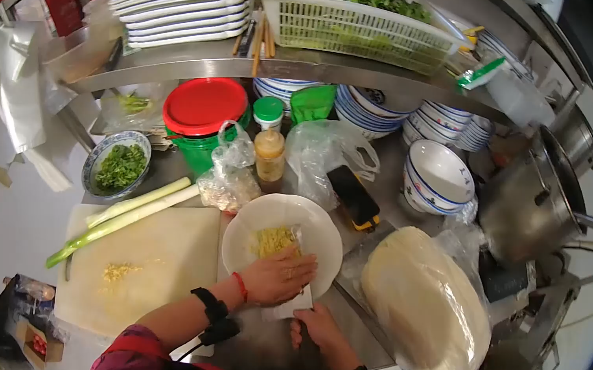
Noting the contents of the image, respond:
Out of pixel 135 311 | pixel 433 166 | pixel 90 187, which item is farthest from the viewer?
pixel 433 166

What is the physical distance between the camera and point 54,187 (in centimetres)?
35.8

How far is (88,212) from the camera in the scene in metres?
0.44

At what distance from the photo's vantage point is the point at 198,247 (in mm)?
470

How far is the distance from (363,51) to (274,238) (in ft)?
1.26

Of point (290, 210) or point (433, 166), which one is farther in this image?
point (433, 166)

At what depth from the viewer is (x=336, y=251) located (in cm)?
47.0

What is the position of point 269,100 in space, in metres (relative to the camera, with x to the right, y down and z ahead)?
(-0.060, -0.198, 0.542)

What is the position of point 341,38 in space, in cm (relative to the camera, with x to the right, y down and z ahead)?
(8.4, -24.4, 34.8)

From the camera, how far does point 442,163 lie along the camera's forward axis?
0.57 meters

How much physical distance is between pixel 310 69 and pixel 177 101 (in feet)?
0.96

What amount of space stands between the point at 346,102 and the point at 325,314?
1.560ft

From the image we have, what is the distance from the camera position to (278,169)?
19.04 inches

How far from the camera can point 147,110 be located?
51.0 centimetres

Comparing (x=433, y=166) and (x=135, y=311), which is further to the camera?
(x=433, y=166)

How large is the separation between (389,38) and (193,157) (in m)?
0.48

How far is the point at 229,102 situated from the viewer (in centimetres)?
47.1

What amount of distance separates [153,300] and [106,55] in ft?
1.71

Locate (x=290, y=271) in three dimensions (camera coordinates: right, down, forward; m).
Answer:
(-0.007, 0.144, 0.387)

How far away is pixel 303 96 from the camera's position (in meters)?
0.53

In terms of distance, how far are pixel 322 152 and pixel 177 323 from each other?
0.45 m

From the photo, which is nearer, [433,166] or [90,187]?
[90,187]

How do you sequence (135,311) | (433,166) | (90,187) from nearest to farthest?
(135,311) → (90,187) → (433,166)
